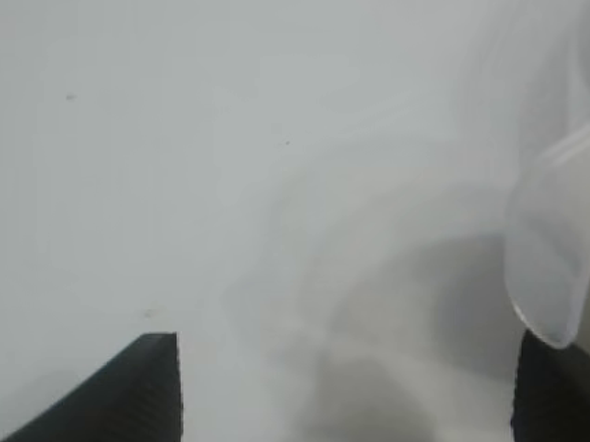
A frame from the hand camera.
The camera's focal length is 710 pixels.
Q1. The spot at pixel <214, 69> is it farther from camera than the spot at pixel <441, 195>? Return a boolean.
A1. true

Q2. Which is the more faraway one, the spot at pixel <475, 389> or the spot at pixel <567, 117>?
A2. the spot at pixel <567, 117>

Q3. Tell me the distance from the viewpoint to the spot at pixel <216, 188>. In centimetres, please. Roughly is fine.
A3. about 24 centimetres

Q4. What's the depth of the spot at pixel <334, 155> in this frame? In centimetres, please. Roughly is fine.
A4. about 23 centimetres

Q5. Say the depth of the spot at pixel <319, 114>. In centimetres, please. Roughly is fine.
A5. about 25 centimetres

